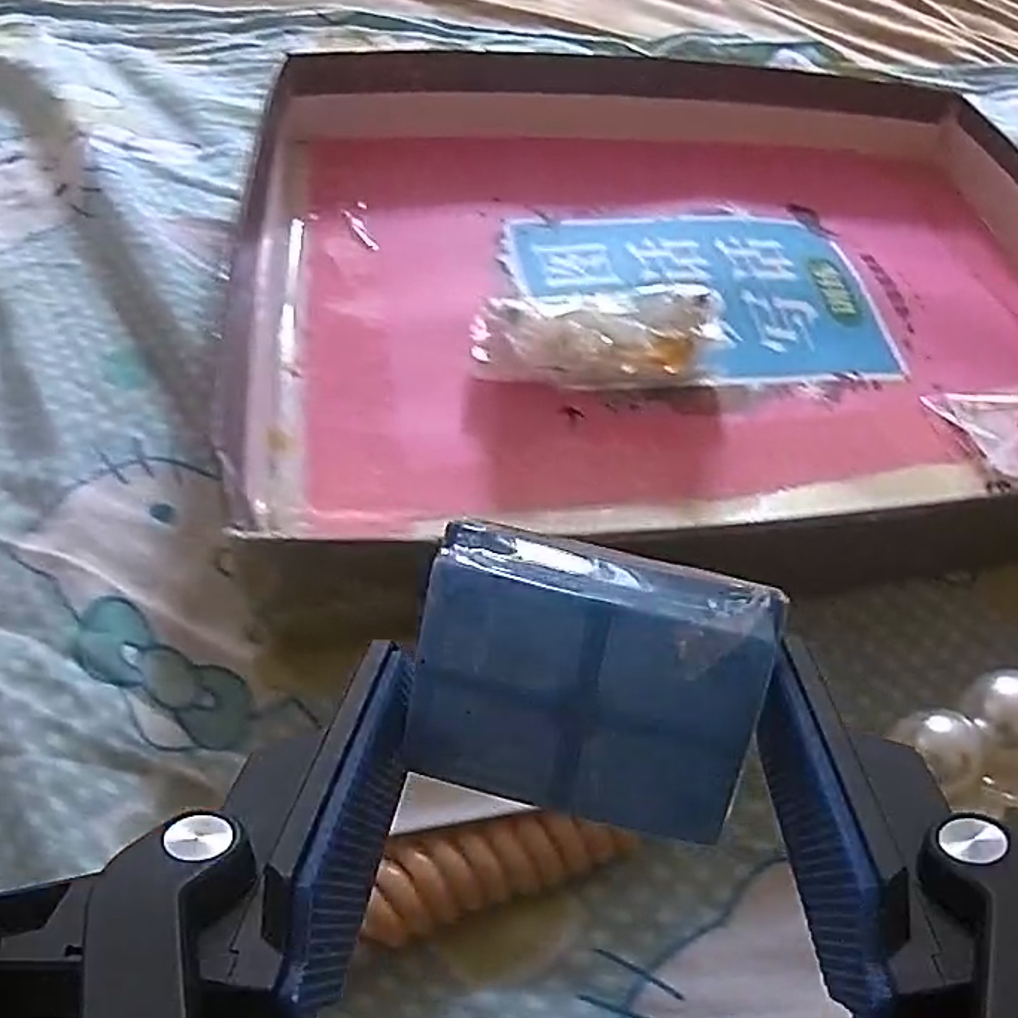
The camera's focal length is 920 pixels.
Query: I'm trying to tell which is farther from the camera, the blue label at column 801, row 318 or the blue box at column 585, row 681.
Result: The blue label
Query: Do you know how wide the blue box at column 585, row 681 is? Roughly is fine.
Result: 4 centimeters
